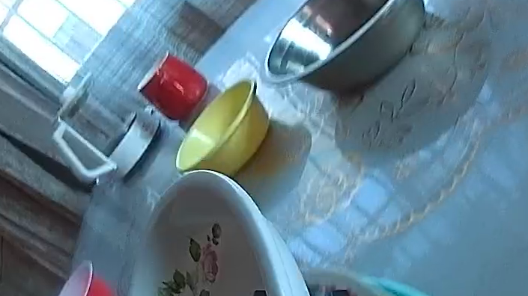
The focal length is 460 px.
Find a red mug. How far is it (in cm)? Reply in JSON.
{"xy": [173, 88], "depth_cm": 66.2}
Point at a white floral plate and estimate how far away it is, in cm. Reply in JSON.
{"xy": [206, 250], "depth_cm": 17.6}
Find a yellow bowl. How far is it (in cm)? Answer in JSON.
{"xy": [243, 128], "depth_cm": 40.9}
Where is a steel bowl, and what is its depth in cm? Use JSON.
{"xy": [365, 31], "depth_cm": 30.1}
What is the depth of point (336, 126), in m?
0.360
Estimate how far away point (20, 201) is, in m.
1.182
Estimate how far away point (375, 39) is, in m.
0.312
